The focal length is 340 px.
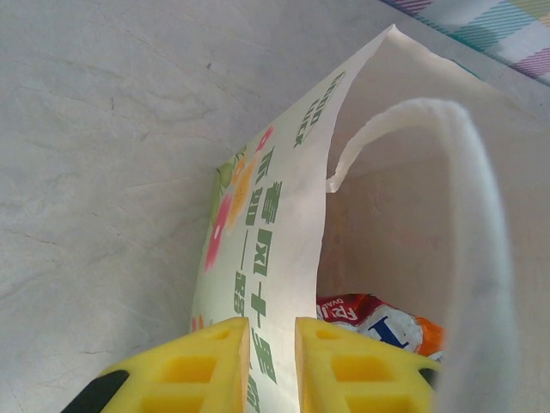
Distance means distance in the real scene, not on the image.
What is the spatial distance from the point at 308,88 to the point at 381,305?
312 millimetres

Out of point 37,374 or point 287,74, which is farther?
point 287,74

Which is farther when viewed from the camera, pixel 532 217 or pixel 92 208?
pixel 92 208

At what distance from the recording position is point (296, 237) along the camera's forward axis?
0.127 metres

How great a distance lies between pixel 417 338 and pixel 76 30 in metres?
0.385

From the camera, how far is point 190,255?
13.58 inches

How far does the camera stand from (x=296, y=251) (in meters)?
0.124

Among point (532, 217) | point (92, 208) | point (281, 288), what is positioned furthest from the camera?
point (92, 208)

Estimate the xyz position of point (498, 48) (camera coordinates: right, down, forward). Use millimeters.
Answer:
(425, -295, 620)

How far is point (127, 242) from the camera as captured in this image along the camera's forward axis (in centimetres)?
32.1

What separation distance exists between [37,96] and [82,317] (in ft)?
0.663

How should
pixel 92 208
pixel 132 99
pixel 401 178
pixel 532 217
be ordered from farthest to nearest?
1. pixel 132 99
2. pixel 92 208
3. pixel 401 178
4. pixel 532 217

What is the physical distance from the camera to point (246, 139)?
1.263ft

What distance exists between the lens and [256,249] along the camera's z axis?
0.161 meters

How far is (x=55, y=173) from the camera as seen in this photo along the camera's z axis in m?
0.301

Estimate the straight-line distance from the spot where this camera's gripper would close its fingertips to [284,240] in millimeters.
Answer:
47

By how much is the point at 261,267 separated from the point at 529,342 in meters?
0.162

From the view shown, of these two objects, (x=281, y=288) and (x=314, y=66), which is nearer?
(x=281, y=288)

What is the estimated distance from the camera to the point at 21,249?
284 mm

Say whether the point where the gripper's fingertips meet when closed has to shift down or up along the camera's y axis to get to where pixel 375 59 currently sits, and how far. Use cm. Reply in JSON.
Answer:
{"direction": "up", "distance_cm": 9.9}

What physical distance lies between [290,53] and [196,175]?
0.669 feet

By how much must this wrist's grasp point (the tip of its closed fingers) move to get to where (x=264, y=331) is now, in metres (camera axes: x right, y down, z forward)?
(-0.003, 0.015, 0.044)

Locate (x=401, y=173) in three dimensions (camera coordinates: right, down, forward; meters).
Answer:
(0.104, -0.027, 0.265)

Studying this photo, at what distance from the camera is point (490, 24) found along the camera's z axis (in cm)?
56.6

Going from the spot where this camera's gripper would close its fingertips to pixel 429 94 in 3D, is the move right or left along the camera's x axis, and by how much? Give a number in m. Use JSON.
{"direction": "right", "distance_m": 0.078}

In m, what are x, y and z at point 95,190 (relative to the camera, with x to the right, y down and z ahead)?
(-0.163, -0.016, 0.313)
